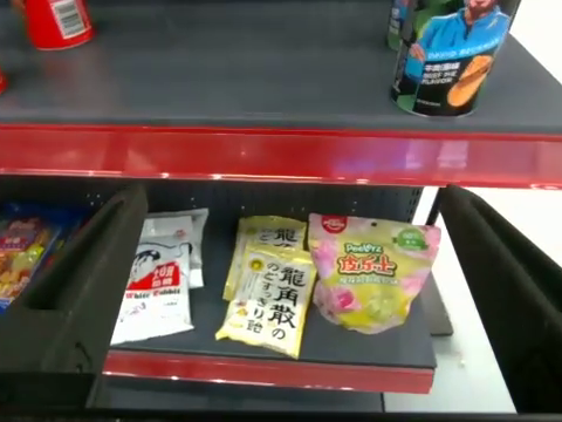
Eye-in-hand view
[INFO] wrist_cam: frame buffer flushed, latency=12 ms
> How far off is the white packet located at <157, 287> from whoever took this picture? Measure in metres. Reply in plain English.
Close to 0.640 m.
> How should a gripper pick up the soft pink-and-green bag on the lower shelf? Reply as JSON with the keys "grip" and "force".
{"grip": "pinch the top edge", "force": "gentle"}
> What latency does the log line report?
12 ms
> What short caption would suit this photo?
Packaged sweets on a store shelf
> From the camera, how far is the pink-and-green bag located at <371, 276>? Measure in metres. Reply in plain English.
Its depth is about 0.563 m.
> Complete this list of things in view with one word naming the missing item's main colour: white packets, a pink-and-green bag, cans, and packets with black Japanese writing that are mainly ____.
Yellow
